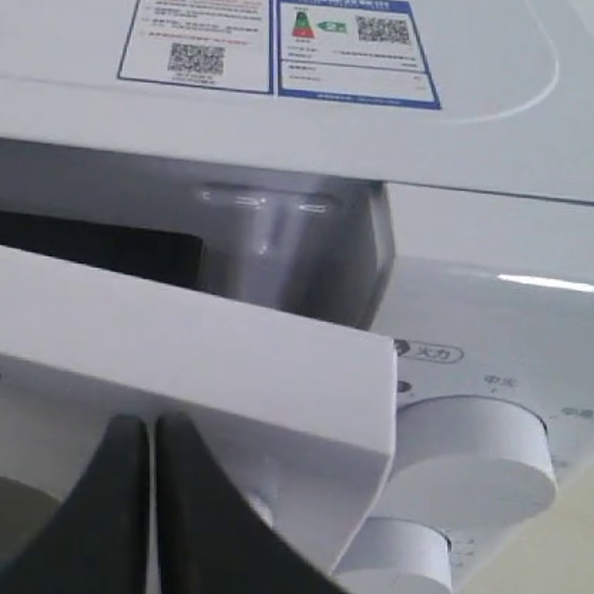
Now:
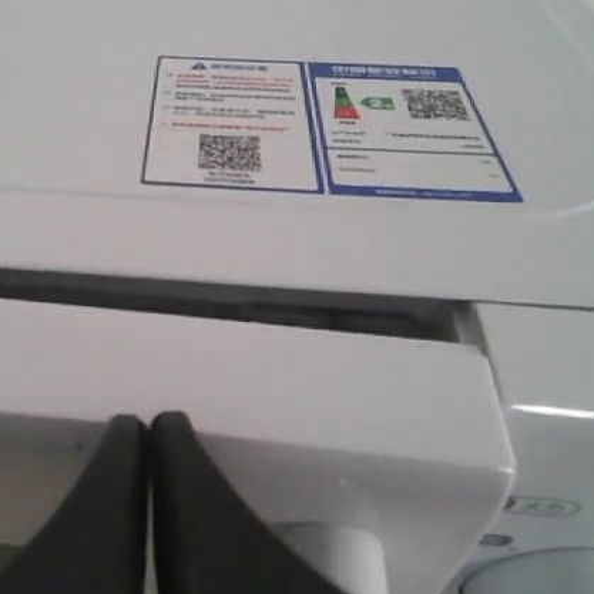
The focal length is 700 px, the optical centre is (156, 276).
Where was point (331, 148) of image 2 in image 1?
[285, 60]
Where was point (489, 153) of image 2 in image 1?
[421, 70]
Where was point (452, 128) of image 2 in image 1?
[393, 50]
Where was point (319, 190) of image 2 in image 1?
[269, 92]
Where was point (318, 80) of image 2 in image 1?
[283, 5]
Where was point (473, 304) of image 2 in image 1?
[384, 184]
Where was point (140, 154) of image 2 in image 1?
[118, 55]
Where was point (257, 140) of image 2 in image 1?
[222, 50]
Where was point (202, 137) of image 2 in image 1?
[175, 45]
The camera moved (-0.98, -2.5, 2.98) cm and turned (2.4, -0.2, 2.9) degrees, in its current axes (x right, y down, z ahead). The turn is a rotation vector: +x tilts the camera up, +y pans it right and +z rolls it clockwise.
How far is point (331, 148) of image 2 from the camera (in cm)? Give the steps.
Same point in image 1: (285, 60)
Lens distortion: small
Without the rotation = (285, 60) rotated by (-2.4, 0.2, -2.9) degrees = (276, 85)
Shift in y = 85 - 148 = -63 px
Pixels from centre = 85 - 276 = -191 px
Depth = (focal length × move down - pixels from centre × move ahead) / shift = (700 × (-2.5) - (-191) × 2.98) / (-63) = (-1750 - (-569.18)) / (-63) = -1180.82 / (-63) = 18.7 cm
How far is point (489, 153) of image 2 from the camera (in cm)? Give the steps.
Same point in image 1: (421, 70)
Lens distortion: small
Without the rotation = (421, 70) rotated by (-2.4, 0.2, -2.9) degrees = (411, 88)
Shift in x = 411 - 489 = -78 px
Pixels from centre = 411 - 156 = 255 px
Depth = (focal length × move right - pixels from centre × move ahead) / shift = (700 × (-0.98) - 255 × 2.98) / (-78) = (-686 - 759.9) / (-78) = -1445.9 / (-78) = 18.5 cm
